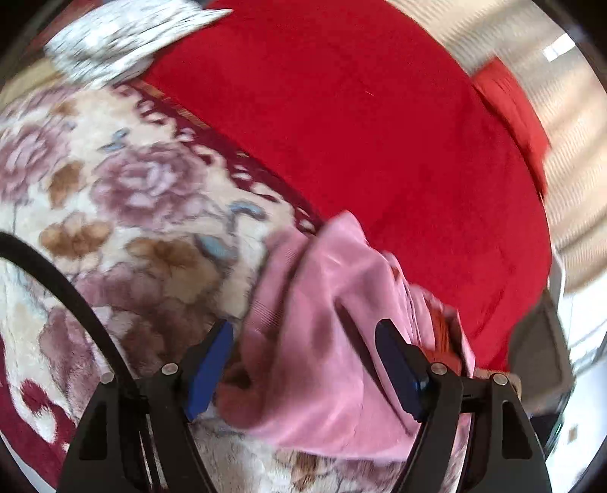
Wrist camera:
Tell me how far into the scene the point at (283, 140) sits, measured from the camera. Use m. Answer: About 0.319m.
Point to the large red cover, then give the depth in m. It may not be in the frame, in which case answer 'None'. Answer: (360, 125), 0.332m
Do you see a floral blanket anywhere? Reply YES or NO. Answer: YES.
